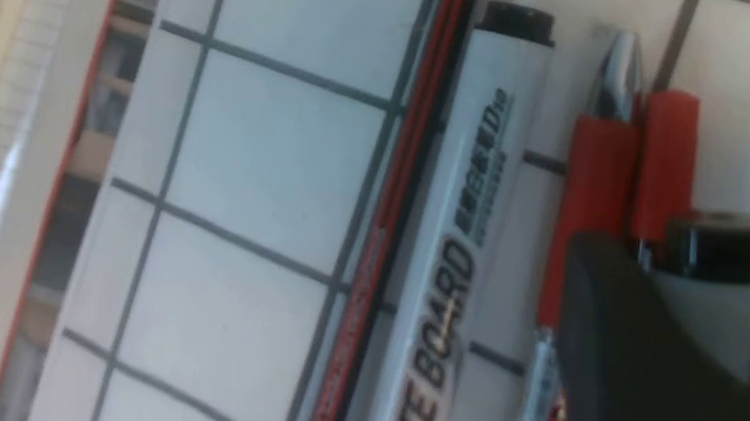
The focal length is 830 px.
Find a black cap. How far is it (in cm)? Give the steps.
Pixel: (506, 18)
Edges: (486, 13), (551, 30)
Span in pixels = sqrt((551 - 486)**2 + (30 - 13)**2) = 67 px
Real span ~ 1.3 cm
Depth = focal length * real span / span in pixels = 830 * 1.3 / 67 = 16.1 cm
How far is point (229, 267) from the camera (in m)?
0.193
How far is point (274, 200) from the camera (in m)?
0.189
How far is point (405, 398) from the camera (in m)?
0.160
